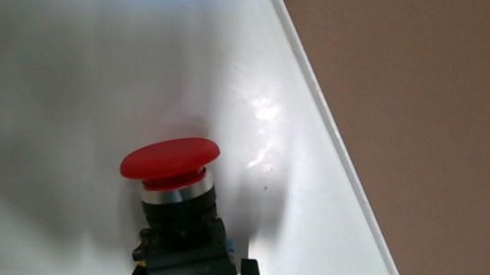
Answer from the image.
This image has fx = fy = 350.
Query: What is the longest dimension of the red-capped button?
Result: 0.038 m
Query: What depth would a depth sensor at the camera report for the red-capped button?
Result: 0.134 m
